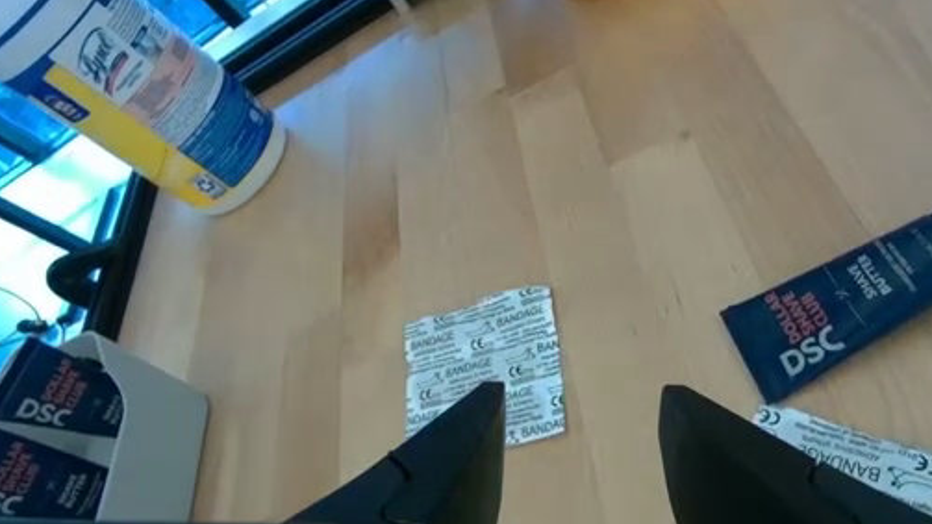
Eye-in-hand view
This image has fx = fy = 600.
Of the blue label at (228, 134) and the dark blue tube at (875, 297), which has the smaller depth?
The dark blue tube
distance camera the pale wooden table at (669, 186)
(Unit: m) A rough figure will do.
0.31 metres
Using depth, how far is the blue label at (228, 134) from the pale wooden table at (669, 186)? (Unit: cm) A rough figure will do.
35 centimetres
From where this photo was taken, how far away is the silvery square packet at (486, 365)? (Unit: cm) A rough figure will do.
31 centimetres
